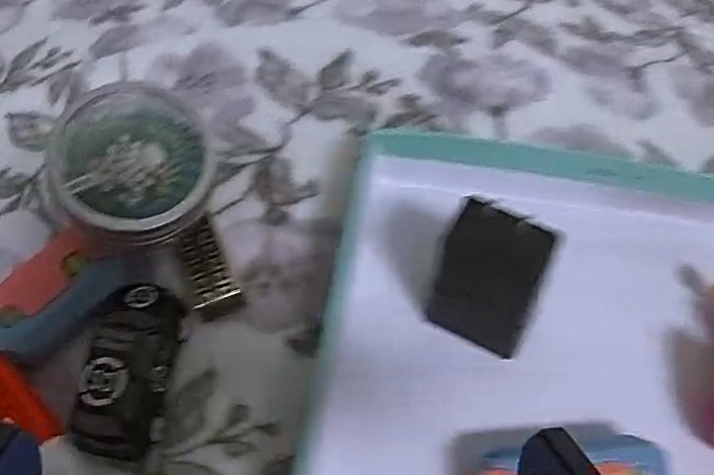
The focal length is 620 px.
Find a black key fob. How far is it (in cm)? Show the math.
Pixel: (127, 365)
Edges: (84, 359), (168, 382)
Span in pixels = sqrt((168 - 84)^2 + (382 - 359)^2) = 87 px
Actual span ≈ 3.3 cm
Depth = focal length * actual span / span in pixels = 620 * 3.3 / 87 = 23.5 cm
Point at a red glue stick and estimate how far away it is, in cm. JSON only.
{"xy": [11, 397], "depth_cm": 22.2}
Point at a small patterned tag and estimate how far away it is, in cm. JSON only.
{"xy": [208, 271], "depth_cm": 25.4}
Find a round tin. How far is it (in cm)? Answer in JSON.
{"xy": [129, 158], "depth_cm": 24.7}
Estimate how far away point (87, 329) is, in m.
0.26
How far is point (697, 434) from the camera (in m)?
0.20
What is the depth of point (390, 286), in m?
0.25
